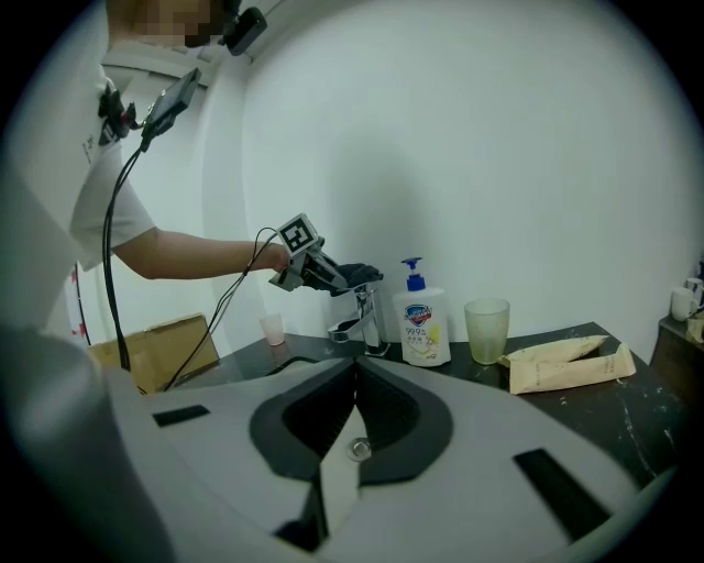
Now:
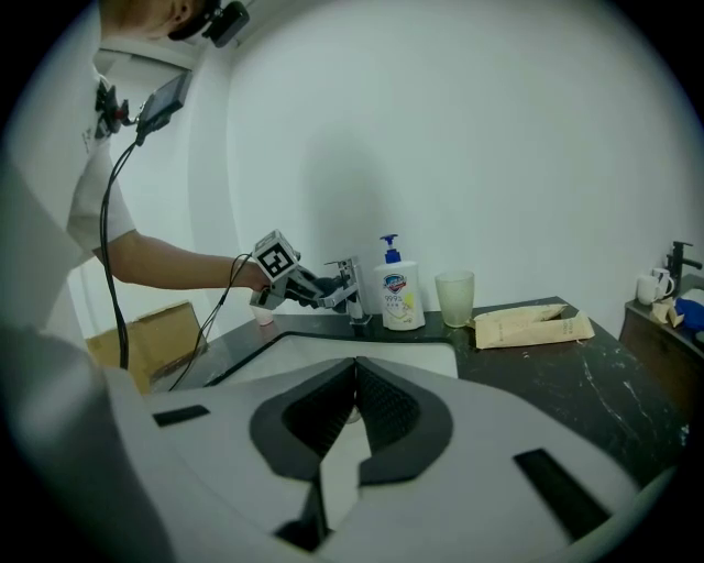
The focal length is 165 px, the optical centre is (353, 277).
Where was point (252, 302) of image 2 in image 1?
moved
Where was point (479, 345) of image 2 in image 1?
[512, 390]
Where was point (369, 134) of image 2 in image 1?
[387, 145]
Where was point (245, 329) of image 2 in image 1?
[256, 348]
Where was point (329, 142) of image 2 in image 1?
[344, 155]
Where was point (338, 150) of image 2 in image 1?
[354, 163]
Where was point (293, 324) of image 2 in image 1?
[304, 348]
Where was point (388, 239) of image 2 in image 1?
[411, 263]
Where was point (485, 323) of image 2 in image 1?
[521, 364]
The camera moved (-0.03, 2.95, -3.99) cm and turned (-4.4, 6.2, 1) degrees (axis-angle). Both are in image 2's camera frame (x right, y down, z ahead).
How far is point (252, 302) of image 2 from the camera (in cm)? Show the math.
Match in image 1: it moved, so can't triangulate
Depth ~ 34.2 cm
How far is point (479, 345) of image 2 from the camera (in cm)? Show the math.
Match in image 1: (512, 390)
Lens distortion: too large to triangulate
Depth ~ 22.3 cm
